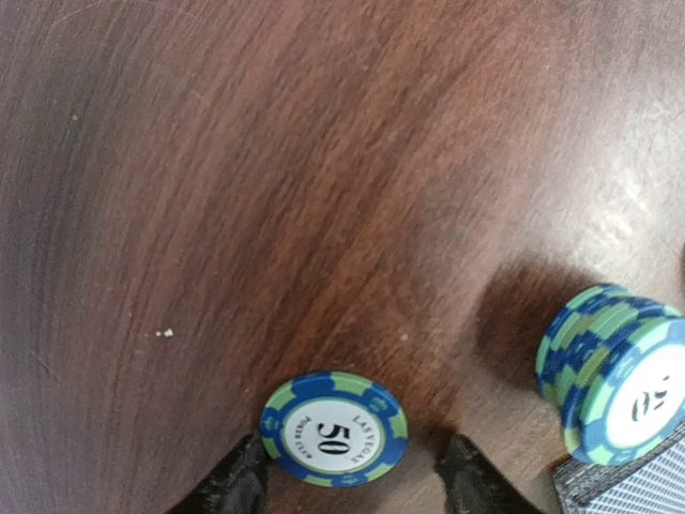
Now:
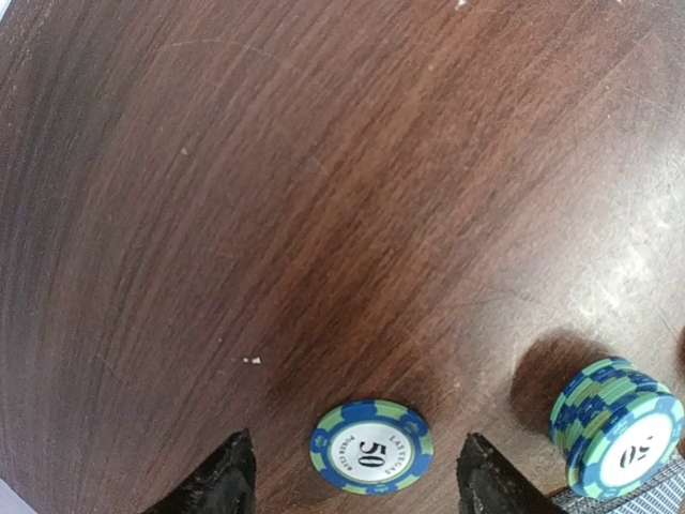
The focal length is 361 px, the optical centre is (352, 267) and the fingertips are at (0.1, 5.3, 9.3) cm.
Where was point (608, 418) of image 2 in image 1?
[606, 356]
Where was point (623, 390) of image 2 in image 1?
[621, 318]
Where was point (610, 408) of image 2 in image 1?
[607, 343]
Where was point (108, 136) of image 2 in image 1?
[13, 122]
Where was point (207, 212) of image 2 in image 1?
[99, 175]
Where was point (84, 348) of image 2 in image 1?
[20, 347]
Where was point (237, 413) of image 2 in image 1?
[164, 398]
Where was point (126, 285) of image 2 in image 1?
[41, 270]
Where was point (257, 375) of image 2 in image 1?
[173, 350]
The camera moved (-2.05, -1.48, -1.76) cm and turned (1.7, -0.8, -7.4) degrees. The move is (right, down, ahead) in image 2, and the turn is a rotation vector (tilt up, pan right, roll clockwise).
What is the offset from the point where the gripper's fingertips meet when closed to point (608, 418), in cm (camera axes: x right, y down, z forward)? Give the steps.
Same point in image 1: (606, 356)
Lens distortion: too large to triangulate
Depth ≈ 7.7 cm
Right of the camera ≈ 7.1 cm
Down from the camera ≈ 4.2 cm
Offset = (right, down, depth) − fingertips = (7.1, 4.2, 7.7) − (0.1, 5.3, 9.3) = (7.0, -1.1, -1.6) cm
Is that point where the fingertips would close? no
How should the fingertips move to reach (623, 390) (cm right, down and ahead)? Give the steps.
Same point in image 1: (621, 318)
Lens distortion: too large to triangulate
Depth ≈ 8.0 cm
Right of the camera ≈ 7.9 cm
Down from the camera ≈ 3.5 cm
Offset = (right, down, depth) − fingertips = (7.9, 3.5, 8.0) − (0.1, 5.3, 9.3) = (7.8, -1.8, -1.3) cm
Is that point where the fingertips would close? no
